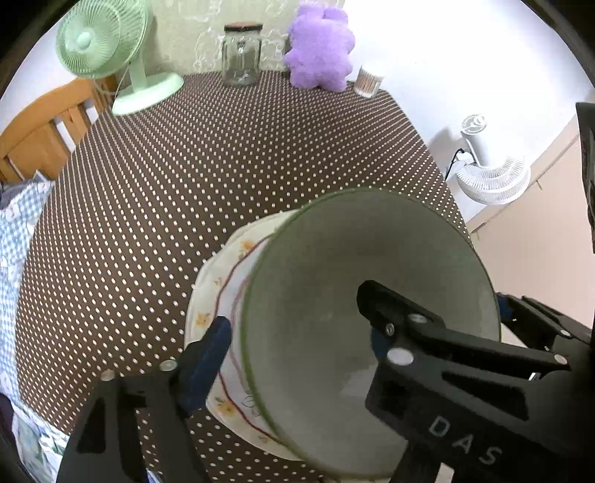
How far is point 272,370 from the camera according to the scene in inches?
3.01

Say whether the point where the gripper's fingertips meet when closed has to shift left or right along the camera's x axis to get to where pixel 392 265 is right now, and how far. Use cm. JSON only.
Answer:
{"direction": "right", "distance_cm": 4.6}

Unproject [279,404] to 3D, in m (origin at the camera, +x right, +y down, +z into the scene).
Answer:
(-0.007, 0.052, 0.070)

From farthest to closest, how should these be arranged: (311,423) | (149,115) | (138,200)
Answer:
(149,115) → (138,200) → (311,423)

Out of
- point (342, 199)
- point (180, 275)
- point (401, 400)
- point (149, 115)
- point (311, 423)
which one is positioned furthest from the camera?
point (149, 115)

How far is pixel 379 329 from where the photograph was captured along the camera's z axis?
0.084 meters

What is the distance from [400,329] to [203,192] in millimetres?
241

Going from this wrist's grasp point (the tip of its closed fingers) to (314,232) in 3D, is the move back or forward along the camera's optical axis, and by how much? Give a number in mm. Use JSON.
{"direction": "back", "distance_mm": 36}

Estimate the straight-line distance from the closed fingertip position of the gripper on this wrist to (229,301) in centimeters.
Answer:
5.1

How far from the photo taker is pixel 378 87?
37.9cm

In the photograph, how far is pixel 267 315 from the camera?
8.3cm

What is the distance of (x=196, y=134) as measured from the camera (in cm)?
27.3

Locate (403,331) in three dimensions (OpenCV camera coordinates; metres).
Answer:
(0.036, 0.025, 0.070)

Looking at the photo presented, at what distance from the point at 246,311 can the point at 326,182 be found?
0.746 ft

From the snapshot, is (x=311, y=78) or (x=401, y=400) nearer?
(x=401, y=400)

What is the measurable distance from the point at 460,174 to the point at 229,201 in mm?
682

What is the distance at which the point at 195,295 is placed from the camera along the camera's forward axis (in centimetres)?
15.5

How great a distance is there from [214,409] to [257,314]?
10.3 cm

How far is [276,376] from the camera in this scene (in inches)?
3.01

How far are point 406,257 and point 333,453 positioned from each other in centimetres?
9.4

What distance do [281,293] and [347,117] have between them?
0.381 meters

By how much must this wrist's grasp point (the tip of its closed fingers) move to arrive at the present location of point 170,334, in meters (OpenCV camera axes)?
(-0.115, 0.033, 0.042)

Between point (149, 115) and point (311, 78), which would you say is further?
point (311, 78)

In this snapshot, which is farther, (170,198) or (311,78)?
(311,78)

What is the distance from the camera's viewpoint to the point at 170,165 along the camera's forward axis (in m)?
0.244

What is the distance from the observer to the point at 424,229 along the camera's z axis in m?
0.099

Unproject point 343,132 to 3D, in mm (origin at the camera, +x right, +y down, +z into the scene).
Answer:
(71, -203, 322)
